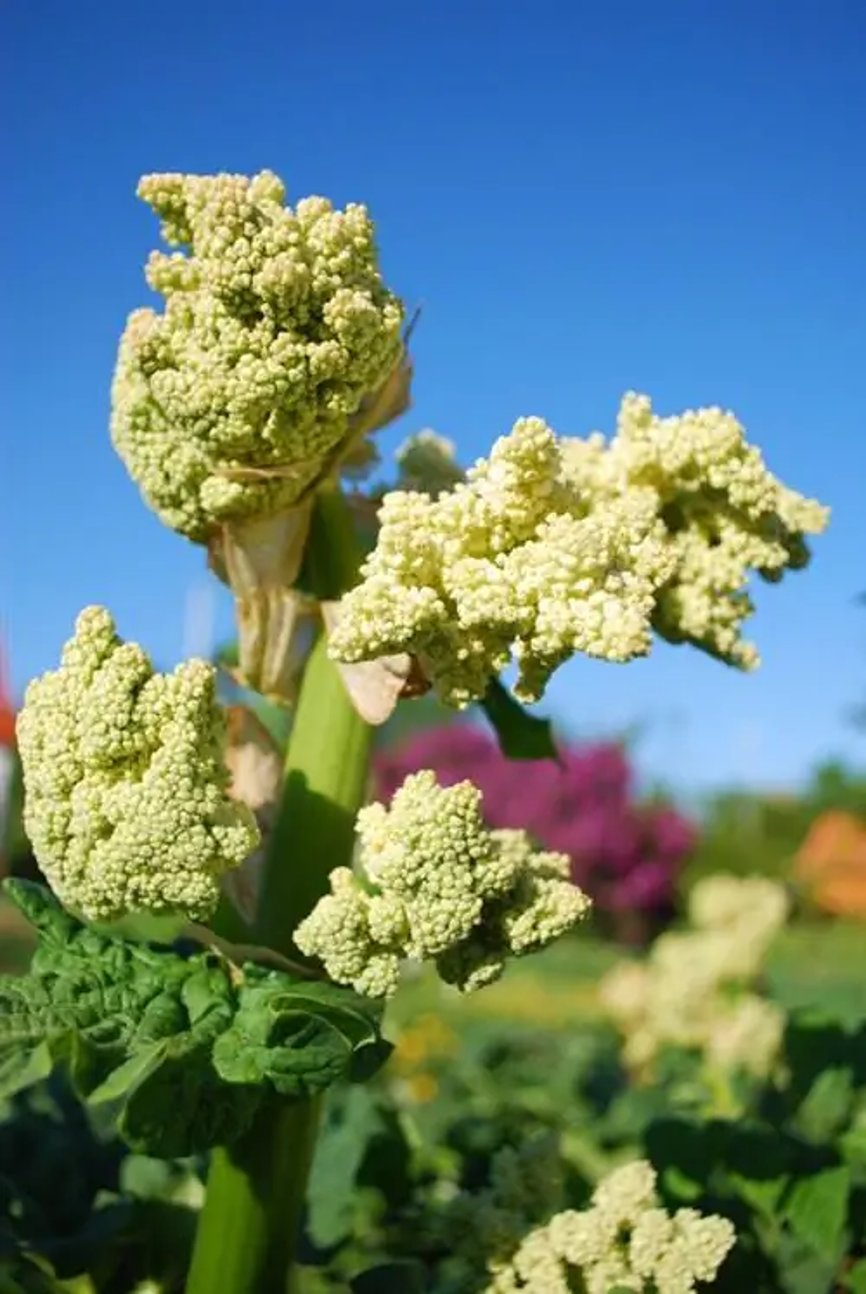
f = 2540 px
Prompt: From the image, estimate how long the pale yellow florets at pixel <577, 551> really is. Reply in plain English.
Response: Roughly 144 millimeters.

